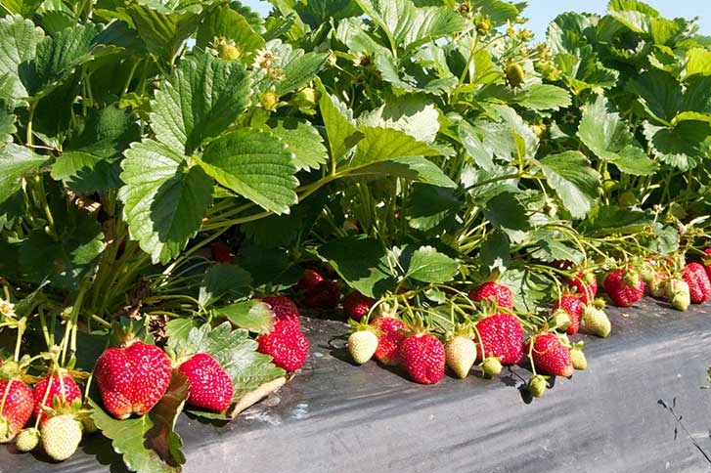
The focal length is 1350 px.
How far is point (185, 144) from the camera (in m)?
0.881
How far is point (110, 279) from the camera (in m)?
0.982
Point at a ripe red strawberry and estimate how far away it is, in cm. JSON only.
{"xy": [132, 378], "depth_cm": 85.9}
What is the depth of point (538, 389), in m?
1.046
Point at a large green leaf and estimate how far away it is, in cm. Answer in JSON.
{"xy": [162, 198], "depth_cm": 84.8}
